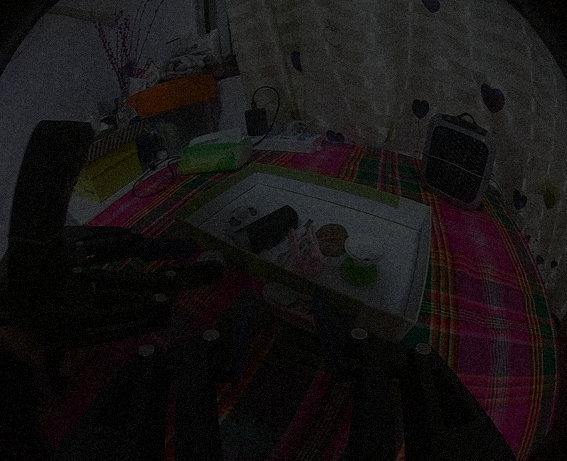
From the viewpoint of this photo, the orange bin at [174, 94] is 16 in away.
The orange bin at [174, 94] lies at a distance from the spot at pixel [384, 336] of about 24 in.
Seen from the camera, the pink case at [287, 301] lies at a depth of 6 in.
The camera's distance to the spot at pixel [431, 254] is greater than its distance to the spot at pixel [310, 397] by 3 in.
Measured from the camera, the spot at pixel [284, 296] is 6 in away.
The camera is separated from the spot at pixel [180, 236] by 10 in.
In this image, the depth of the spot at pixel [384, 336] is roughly 5 in.
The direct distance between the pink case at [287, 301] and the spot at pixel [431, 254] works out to 6 in.
